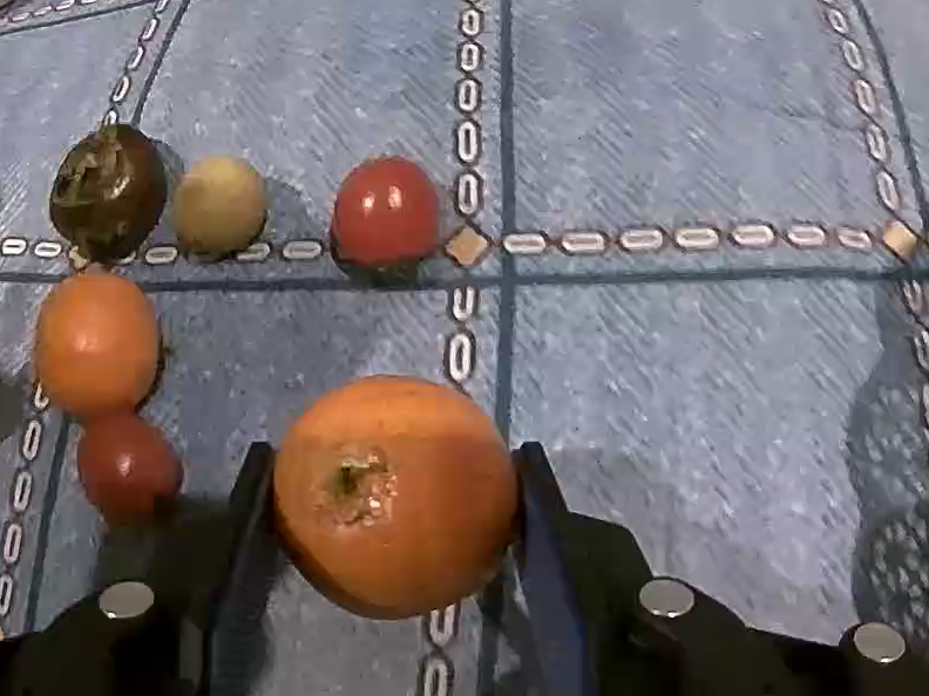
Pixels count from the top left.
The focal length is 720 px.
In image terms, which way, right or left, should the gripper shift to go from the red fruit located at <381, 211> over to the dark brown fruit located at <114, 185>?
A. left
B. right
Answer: A
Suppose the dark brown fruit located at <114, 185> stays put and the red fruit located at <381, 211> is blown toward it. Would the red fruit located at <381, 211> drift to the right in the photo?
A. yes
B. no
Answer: B
